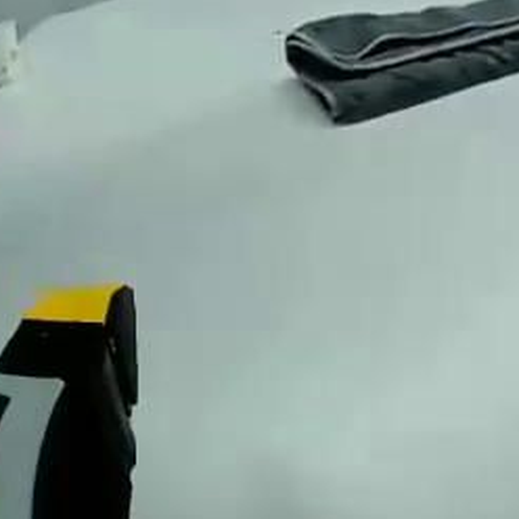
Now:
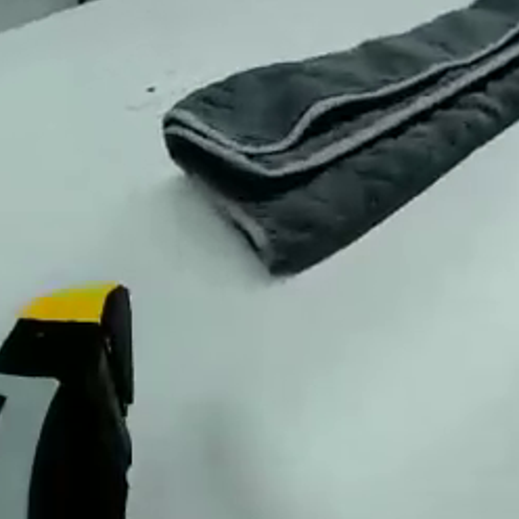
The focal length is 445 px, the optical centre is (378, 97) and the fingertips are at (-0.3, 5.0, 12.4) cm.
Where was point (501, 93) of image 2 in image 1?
[513, 49]
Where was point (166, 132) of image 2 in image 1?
[287, 44]
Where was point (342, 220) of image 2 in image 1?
[380, 100]
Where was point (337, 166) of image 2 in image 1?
[385, 71]
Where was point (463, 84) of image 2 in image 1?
[483, 38]
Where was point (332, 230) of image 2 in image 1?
[373, 104]
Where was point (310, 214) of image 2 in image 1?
[363, 93]
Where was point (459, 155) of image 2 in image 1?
[468, 82]
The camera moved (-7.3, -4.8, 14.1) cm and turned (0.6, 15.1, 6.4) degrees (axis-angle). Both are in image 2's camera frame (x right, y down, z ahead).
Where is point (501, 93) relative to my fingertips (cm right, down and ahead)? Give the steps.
Same point in image 1: (513, 49)
Lens distortion: small
Without the rotation = (513, 49) rotated by (-0.6, -15.1, -6.4) degrees = (386, 48)
Shift in x = 386 − 501 = -115 px
Pixels from centre = 386 − 378 = 8 px
Depth = (focal length × move right − pixels from centre × move ahead) / shift = (445 × (-7.3) − 8 × 14.1) / (-115) = (-3248.5 − 112.8) / (-115) = -3361.3 / (-115) = 29.2 cm
Right of the camera ≈ 8.3 cm
Down from the camera ≈ -0.3 cm
From the fingertips = (right, down, depth) − fingertips = (8.3, -0.3, 29.2) − (-0.3, 5.0, 12.4) = (8.6, -5.3, 16.8) cm
Between the fingers? no
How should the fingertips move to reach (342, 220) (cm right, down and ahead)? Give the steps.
Same point in image 1: (380, 100)
Lens distortion: small
Without the rotation = (380, 100) rotated by (-0.6, -15.1, -6.4) degrees = (261, 111)
Shift in y = 111 − 220 = -109 px
Pixels from centre = 111 − 97 = 14 px
Depth = (focal length × move down − pixels from centre × move ahead) / shift = (445 × (-4.8) − 14 × 14.1) / (-109) = (-2136 − 197.4) / (-109) = -2333.4 / (-109) = 21.4 cm
Right of the camera ≈ -1.8 cm
Down from the camera ≈ 6.1 cm
From the fingertips = (right, down, depth) − fingertips = (-1.8, 6.1, 21.4) − (-0.3, 5.0, 12.4) = (-1.5, 1.1, 9.0) cm
Between the fingers? no
